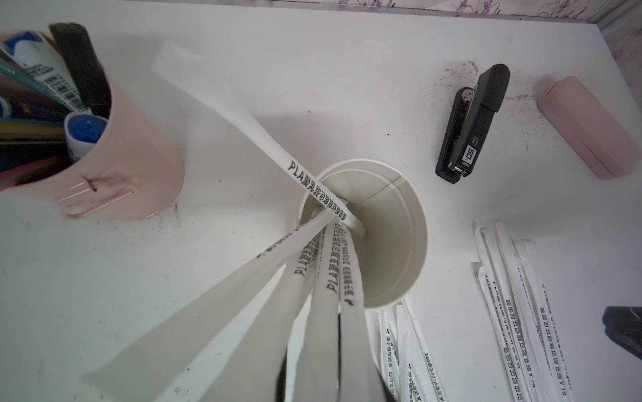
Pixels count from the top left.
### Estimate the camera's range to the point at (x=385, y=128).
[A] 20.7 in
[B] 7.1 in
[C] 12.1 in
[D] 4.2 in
[C] 12.1 in

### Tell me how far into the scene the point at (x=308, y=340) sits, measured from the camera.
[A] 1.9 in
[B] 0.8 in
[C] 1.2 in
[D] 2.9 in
[D] 2.9 in

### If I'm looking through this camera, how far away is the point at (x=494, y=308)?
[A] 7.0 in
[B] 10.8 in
[B] 10.8 in

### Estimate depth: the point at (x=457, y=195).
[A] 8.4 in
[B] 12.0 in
[B] 12.0 in

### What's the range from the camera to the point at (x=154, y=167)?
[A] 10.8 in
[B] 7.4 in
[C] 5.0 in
[B] 7.4 in

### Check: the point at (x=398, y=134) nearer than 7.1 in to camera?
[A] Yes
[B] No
[B] No

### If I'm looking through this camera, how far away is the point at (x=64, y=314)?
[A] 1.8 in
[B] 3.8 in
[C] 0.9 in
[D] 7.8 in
[D] 7.8 in

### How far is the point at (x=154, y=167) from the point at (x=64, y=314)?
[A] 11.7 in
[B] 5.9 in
[B] 5.9 in

